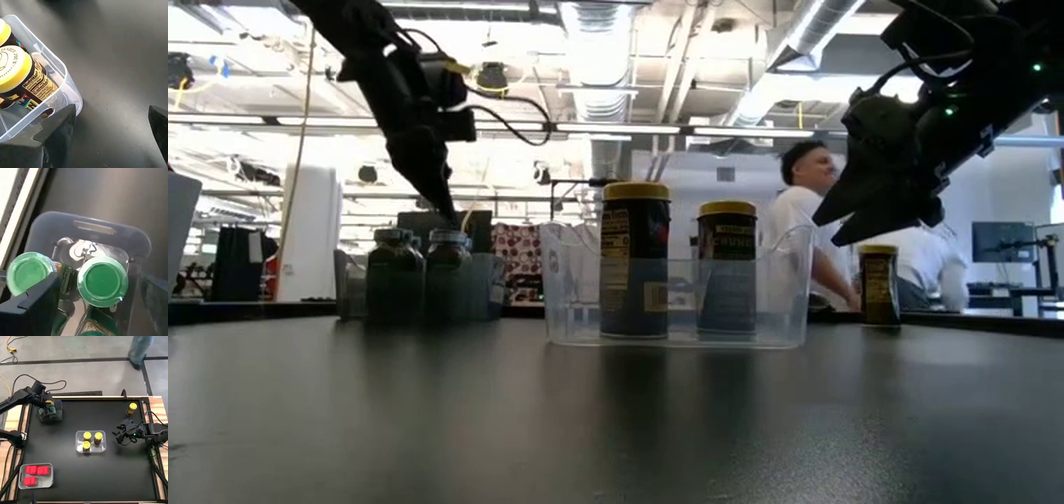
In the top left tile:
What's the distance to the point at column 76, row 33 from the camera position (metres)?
approx. 0.322 m
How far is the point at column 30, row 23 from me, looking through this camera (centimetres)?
approx. 39.3 cm
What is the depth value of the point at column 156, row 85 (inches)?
approx. 8.3 in
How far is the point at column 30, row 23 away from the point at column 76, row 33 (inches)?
approx. 5.7 in
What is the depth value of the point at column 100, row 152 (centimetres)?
approx. 19.2 cm
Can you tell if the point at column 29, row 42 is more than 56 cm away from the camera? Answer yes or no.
no
